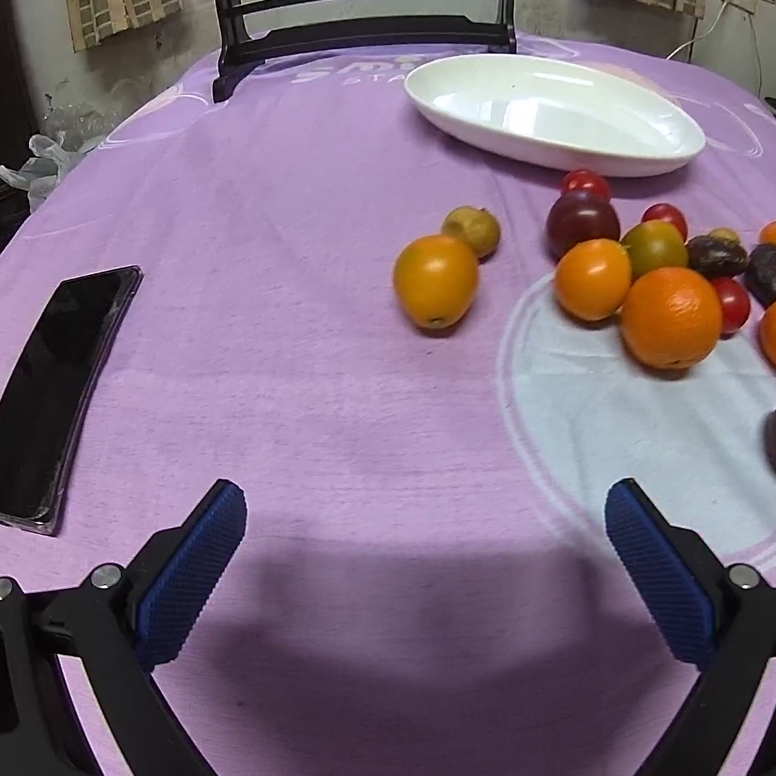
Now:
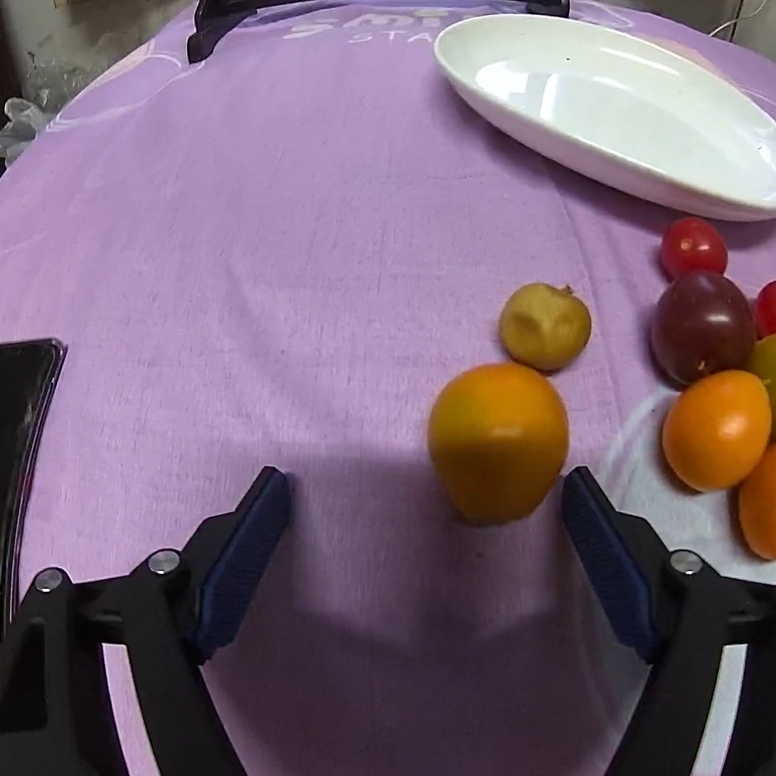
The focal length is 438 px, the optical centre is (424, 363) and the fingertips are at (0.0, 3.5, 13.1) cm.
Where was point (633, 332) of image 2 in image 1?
[537, 241]
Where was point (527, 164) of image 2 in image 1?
[469, 155]
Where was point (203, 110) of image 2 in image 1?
[232, 135]
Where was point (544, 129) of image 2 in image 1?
[480, 128]
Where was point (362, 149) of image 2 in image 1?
[354, 154]
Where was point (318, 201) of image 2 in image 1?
[322, 186]
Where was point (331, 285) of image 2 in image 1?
[333, 227]
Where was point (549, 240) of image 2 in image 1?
[480, 196]
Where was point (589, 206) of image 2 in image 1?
[513, 176]
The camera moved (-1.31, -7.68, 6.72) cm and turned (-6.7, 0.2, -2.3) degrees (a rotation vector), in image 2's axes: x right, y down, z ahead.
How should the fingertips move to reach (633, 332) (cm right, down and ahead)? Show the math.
In image 1: (537, 241)
Lens distortion: large, but it has little effect on this depth
With the camera's turn undone = (537, 241) rotated by (6.7, -0.2, 2.3) degrees = (546, 189)
Disparity in y = 189 - 332 = -143 px
Pixels from centre = 189 - 363 = -174 px
Depth = (focal length * move down - pixels from centre * move ahead) / disparity = (438 * (-7.68) - (-174) * 6.72) / (-143) = (-3363.84 - (-1169.28)) / (-143) = -2194.56 / (-143) = 15.3 cm
Right of the camera: about 8.0 cm
Down from the camera: about -1.2 cm
Offset = (right, down, depth) - fingertips = (8.0, -1.2, 15.3) - (0.0, 3.5, 13.1) = (8.0, -4.7, 2.2) cm
Between the fingers? no
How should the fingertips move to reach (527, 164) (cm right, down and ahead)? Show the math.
In image 1: (469, 155)
Lens distortion: too large to triangulate
Depth by eye: about 19.3 cm
Right of the camera: about 5.0 cm
Down from the camera: about -9.7 cm
Offset = (right, down, depth) - fingertips = (5.0, -9.7, 19.3) - (0.0, 3.5, 13.1) = (5.0, -13.2, 6.2) cm
Between the fingers? no
